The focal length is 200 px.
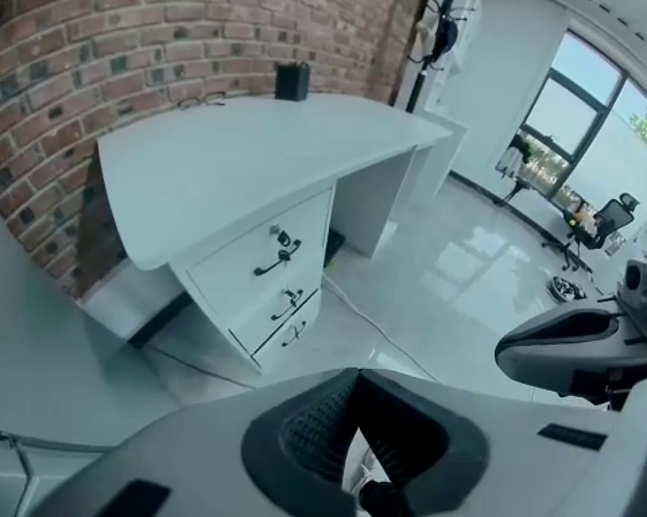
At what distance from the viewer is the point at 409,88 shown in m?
1.250

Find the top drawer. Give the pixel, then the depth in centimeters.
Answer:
(276, 248), 37.8 centimeters

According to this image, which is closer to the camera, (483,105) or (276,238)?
(276,238)

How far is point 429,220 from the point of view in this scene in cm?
155.9

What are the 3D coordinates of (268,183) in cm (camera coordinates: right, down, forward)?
(-6.1, -8.2, 22.0)

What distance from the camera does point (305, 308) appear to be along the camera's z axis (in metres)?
0.679

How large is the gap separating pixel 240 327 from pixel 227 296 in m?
0.110

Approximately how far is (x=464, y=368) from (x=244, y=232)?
107.6 cm

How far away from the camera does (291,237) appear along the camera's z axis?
399 mm

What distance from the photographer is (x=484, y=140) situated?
187.5 cm

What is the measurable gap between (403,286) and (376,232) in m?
0.339

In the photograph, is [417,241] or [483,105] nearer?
[417,241]

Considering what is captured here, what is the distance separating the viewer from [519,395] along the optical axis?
2.097 feet

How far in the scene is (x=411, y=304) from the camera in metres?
0.990

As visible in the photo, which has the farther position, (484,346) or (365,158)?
(484,346)

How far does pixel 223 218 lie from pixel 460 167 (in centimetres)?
304.0

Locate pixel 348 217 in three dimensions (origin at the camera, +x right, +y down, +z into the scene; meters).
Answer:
(0.136, -0.231, 1.123)

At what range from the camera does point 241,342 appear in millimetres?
442
